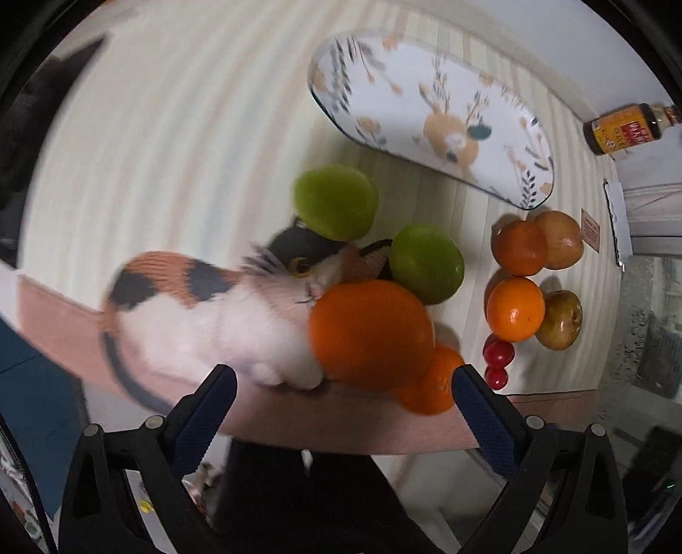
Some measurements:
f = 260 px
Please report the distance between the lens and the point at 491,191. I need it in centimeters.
Around 22.9 centimeters.

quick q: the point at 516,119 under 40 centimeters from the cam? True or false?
true

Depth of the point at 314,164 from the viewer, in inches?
The camera is 8.3 inches from the point at 314,164.

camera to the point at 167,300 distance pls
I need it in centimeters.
About 19.6 centimeters from the camera.

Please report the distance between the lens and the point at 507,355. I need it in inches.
Looks like 8.3 inches.

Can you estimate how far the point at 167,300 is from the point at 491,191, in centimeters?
About 32.8 centimeters.

